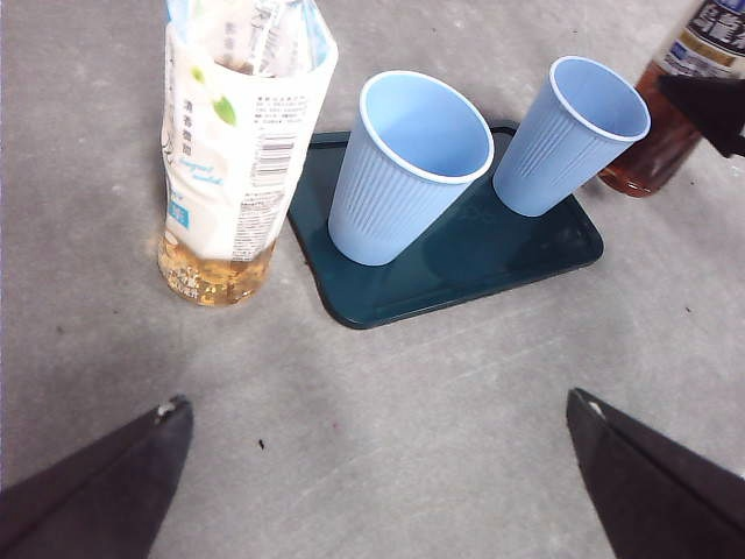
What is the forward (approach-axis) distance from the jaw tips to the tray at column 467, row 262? 29.5cm
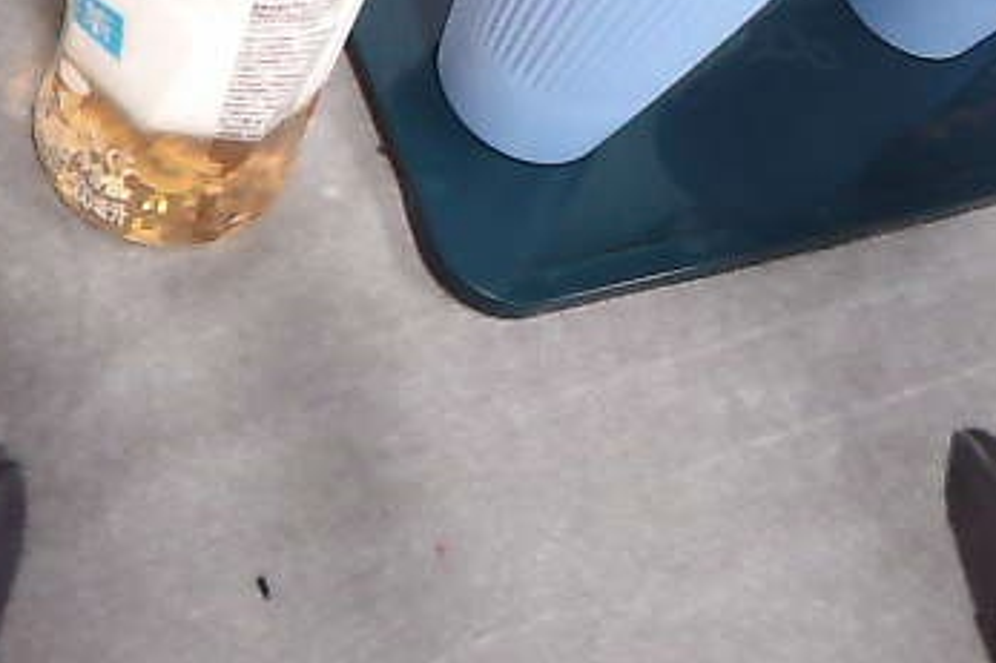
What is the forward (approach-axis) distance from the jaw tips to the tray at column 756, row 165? 29.0cm
